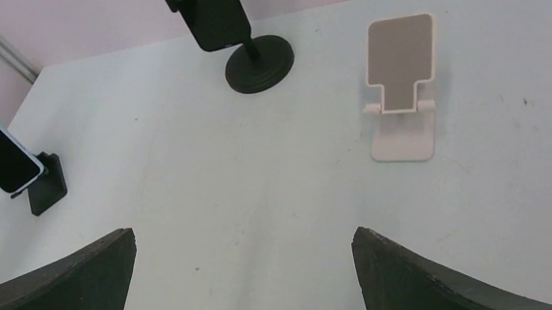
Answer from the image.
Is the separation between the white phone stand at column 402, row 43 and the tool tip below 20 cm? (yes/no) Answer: no
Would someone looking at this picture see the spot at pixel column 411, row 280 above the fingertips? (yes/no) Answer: no
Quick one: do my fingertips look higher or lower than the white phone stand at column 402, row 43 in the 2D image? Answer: lower
